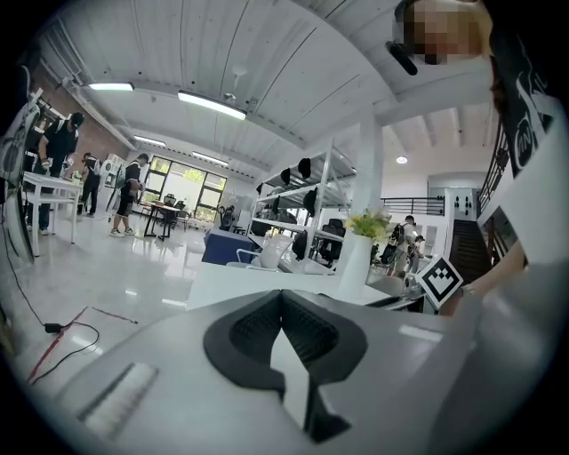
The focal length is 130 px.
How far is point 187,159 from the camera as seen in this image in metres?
4.221

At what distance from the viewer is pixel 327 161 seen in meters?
1.229

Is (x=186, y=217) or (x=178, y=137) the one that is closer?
(x=178, y=137)

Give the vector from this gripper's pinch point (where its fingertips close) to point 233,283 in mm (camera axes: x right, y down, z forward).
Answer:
(-167, 134, 294)

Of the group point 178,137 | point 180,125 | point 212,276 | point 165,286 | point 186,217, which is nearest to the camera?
point 212,276

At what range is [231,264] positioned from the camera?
55.10 inches

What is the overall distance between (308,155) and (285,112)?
3.177 feet

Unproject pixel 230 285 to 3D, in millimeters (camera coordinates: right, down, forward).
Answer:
(-160, 187, 382)

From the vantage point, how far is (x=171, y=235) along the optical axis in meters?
3.103

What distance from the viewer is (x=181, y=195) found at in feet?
14.197

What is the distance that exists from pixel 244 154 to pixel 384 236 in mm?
4566

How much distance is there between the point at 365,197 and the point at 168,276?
271.9 centimetres

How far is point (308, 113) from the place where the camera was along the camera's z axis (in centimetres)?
192.1

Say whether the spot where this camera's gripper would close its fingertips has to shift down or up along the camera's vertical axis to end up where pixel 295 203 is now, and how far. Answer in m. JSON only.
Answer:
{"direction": "up", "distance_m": 0.442}

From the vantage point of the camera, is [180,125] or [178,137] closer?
[180,125]

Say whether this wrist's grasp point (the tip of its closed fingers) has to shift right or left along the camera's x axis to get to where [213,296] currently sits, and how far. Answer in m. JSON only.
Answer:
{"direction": "left", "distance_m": 0.183}

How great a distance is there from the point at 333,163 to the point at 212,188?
448.3cm

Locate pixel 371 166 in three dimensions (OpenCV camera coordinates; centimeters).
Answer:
(98.8, -66.0, 125.8)

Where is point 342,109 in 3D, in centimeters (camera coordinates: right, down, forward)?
(96.4, -185.5, 162.9)

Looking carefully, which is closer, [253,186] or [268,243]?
[268,243]

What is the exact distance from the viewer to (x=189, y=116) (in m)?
2.316

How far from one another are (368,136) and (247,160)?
12.243 feet

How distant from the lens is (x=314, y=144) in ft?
8.186

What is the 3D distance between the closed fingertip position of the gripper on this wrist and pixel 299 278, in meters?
0.531

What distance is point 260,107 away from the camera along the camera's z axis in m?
1.971

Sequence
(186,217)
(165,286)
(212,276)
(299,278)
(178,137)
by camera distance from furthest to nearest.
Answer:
(186,217)
(178,137)
(165,286)
(299,278)
(212,276)

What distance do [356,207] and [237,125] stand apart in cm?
308.0
